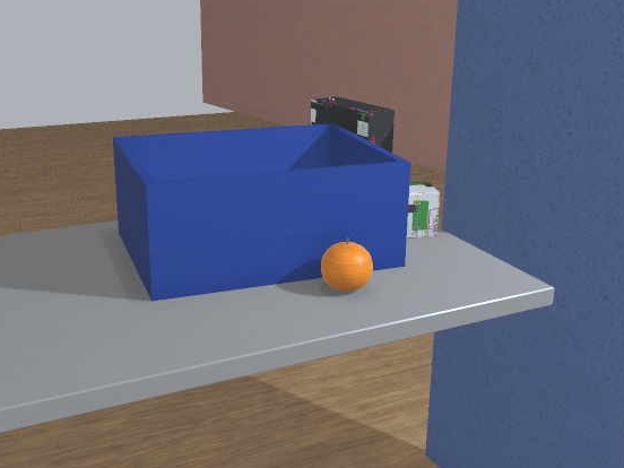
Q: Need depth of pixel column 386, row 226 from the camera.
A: 1.25 metres.
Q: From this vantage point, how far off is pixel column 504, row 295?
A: 1.19 metres.
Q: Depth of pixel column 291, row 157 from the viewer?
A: 1.47 metres.
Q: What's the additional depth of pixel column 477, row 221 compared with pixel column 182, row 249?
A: 0.58 metres.
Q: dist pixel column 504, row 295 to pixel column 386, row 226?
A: 0.21 metres.
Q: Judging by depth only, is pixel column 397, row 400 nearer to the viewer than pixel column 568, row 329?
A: No.
